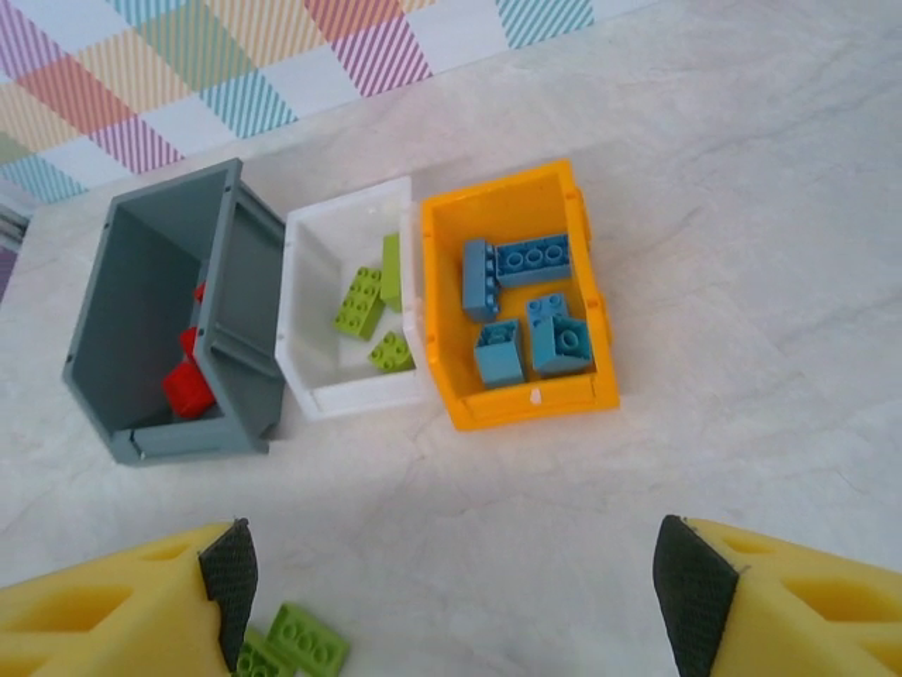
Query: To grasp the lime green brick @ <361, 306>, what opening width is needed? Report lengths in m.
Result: roughly 0.035 meters
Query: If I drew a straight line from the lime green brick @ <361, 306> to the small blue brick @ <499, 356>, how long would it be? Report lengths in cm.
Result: Somewhere around 14.6 centimeters.
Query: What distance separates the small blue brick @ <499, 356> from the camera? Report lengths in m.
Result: It's roughly 0.414 meters from the lens.
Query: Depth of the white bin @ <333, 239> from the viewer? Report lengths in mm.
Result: The depth is 514 millimeters.
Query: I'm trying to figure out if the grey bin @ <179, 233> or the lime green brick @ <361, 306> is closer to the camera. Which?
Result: The lime green brick is closest.
